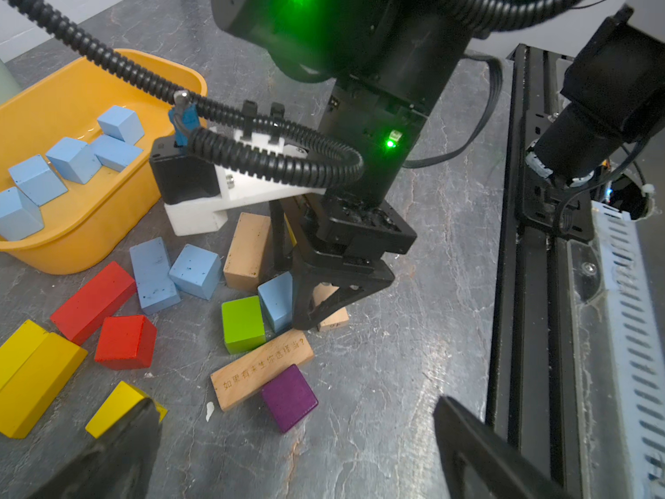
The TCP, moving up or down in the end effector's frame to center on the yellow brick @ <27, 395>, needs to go 9 cm down.
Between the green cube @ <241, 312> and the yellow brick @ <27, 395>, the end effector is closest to the green cube.
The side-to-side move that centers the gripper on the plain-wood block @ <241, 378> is 4 cm left.
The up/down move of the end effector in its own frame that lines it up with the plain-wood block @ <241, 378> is 10 cm down.
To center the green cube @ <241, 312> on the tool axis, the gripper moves 4 cm left and 6 cm down.
